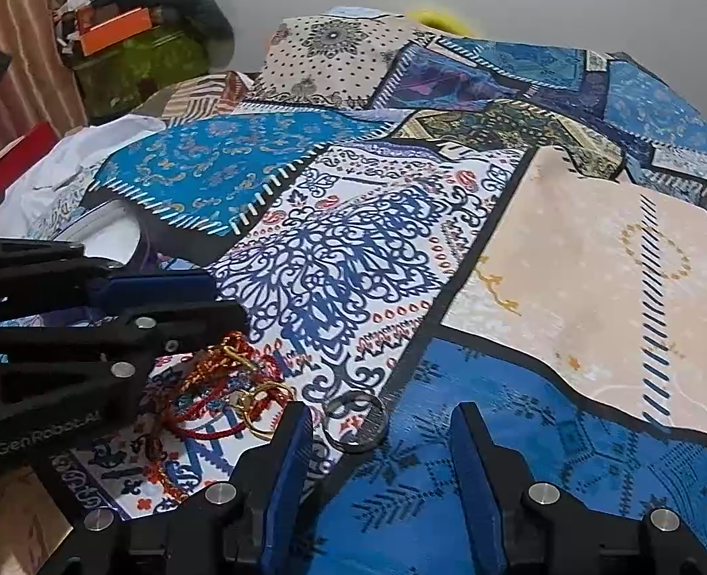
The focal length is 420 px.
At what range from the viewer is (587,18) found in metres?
0.979

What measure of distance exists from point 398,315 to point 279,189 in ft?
0.573

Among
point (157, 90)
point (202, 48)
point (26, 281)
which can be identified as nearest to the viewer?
point (26, 281)

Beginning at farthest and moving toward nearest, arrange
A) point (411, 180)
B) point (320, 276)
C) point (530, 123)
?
point (530, 123) → point (411, 180) → point (320, 276)

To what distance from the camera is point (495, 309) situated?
168 mm

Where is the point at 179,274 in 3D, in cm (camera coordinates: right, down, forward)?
(-7.6, -0.6, 17.0)

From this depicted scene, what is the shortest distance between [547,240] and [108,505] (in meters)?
0.231

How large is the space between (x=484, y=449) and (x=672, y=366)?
5.02 inches

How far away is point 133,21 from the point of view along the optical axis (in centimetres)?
115.0

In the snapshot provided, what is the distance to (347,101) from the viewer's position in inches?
21.63

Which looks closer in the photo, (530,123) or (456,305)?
(456,305)

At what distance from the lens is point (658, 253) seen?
0.217 meters

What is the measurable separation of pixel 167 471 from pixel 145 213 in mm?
250

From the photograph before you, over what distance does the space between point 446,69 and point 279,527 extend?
0.654 m

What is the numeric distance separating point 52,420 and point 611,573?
0.127 meters

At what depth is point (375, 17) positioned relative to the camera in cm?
64.9

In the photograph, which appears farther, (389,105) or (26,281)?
(389,105)

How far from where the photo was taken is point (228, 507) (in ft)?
0.229

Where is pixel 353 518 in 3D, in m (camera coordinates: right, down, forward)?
(-0.001, 0.062, 0.100)

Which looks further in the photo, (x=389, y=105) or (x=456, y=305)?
(x=389, y=105)

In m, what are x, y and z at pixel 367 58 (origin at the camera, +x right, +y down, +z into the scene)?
(0.018, -0.353, 0.574)

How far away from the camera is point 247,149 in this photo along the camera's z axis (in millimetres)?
346

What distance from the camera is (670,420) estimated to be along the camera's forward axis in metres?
0.127
